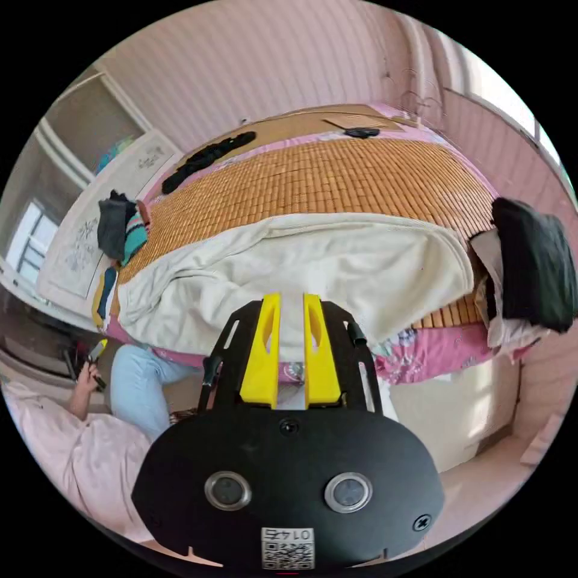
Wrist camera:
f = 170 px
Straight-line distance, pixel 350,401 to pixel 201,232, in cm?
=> I'd say 57.6 cm.
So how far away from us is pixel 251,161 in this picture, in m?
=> 0.594 m or so.
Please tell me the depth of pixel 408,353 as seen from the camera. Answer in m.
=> Roughly 0.228 m from the viewpoint.
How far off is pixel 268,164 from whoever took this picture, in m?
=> Roughly 0.539 m from the viewpoint.
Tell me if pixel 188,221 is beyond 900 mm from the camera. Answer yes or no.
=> no
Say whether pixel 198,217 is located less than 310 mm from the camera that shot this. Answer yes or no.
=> no
